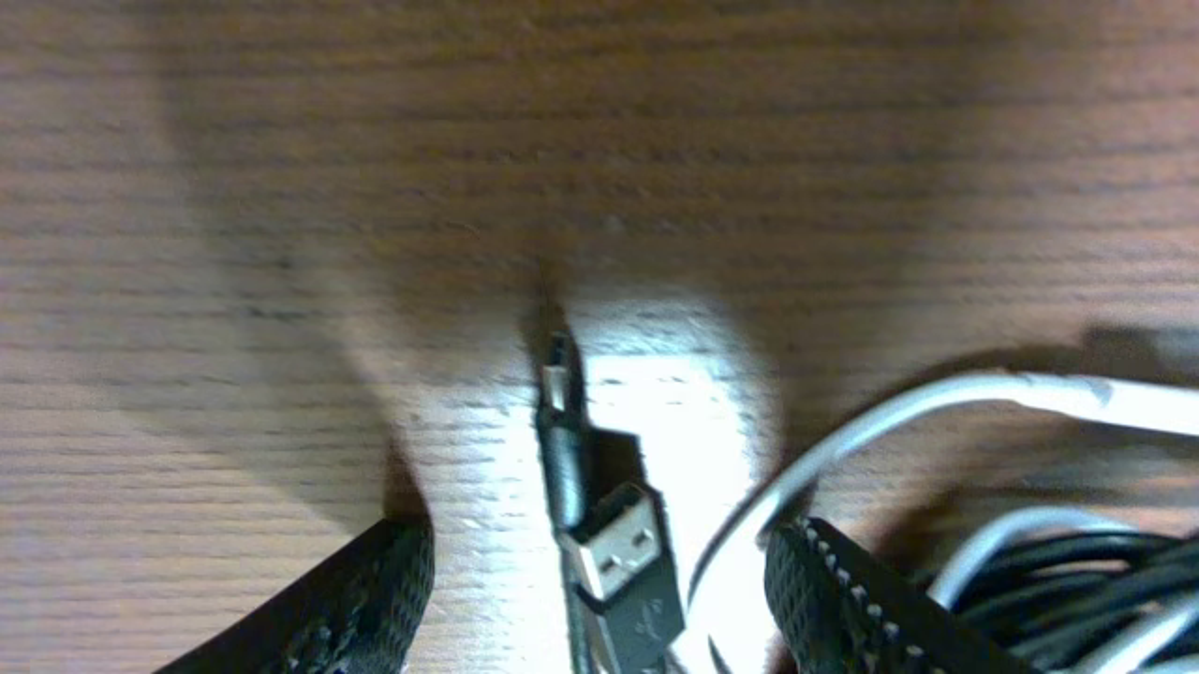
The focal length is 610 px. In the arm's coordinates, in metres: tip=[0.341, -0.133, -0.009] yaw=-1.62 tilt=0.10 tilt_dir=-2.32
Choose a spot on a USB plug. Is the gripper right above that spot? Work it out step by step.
USB plug: pixel (622, 540)
Where the gripper would land: (597, 552)
Gap right in the picture ≈ 0.004 m
Gap up in the picture ≈ 0.008 m
Picture right, in the arm's axes = (cos(yaw), sin(yaw)) = (cos(-1.62), sin(-1.62)) = (-0.049, -0.999)
Picture up, in the arm's axes = (-sin(yaw), cos(yaw)) = (0.999, -0.049)
Move = gap right · picture right + gap up · picture up = 0.004 · (-0.049, -0.999) + 0.008 · (0.999, -0.049) = (0.008, -0.004) m
Target = tip + move = (0.341, -0.133) + (0.008, -0.004) = (0.349, -0.137) m
Length of the move = √(0.008² + (-0.004)²) = 0.009 m
Lined up (within 0.02 m)? 0.009 < 0.02, so yes
